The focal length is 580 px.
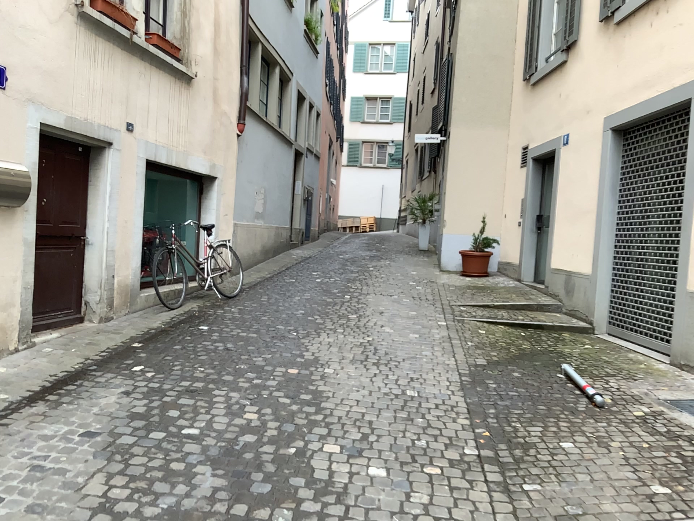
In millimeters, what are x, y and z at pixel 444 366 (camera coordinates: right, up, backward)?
(867, -886, -4879)

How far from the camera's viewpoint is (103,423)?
335 centimetres

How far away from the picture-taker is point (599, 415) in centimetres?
385

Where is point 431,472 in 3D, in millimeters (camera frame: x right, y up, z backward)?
(472, -1112, -3057)

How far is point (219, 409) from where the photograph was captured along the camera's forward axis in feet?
12.0

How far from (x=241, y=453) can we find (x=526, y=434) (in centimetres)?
172

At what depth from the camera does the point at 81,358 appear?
4484 mm

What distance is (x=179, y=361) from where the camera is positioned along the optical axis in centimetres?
457

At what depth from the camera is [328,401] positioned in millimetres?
3949

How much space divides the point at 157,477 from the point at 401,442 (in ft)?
4.50

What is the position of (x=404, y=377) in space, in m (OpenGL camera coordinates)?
(0.49, -0.91, -4.55)

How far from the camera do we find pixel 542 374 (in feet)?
15.6

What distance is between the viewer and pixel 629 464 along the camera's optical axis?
315 cm

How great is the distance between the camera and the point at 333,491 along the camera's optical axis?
9.18 feet
